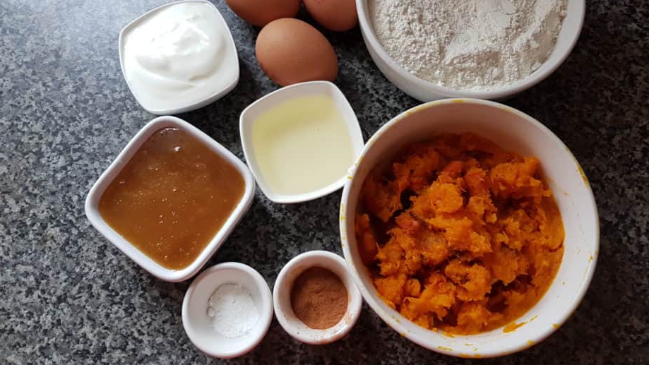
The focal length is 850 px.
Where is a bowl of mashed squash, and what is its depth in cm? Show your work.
Pixel: (468, 227)
Edge pixels: (377, 131), (559, 325)
Size in the image = sqrt((559 - 377)^2 + (325 - 131)^2) = 266 px
True size: about 16.9 cm
Distance = focal length * true size / size in the image = 850 * 16.9 / 266 = 54.0 cm
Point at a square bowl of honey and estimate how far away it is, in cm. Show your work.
Pixel: (171, 198)
Edge pixels: (110, 241), (231, 153)
Size in the image = sqrt((231 - 110)^2 + (241 - 153)^2) = 150 px
True size: about 10.4 cm
Distance = focal length * true size / size in the image = 850 * 10.4 / 150 = 58.9 cm
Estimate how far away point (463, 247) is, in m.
0.531
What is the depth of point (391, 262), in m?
0.539
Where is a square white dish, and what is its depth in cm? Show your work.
Pixel: (122, 164)
Edge pixels: (96, 229), (248, 169)
Size in the image = sqrt((248 - 96)^2 + (229 - 169)^2) = 163 px
True size: about 11.2 cm
Distance = focal length * true size / size in the image = 850 * 11.2 / 163 = 58.4 cm
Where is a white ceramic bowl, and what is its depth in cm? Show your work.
Pixel: (559, 183)
Edge pixels: (419, 108), (555, 329)
Size in the image = sqrt((555 - 419)^2 + (329 - 108)^2) = 259 px
True size: about 16.3 cm
Distance = focal length * true size / size in the image = 850 * 16.3 / 259 = 53.5 cm
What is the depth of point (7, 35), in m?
0.653
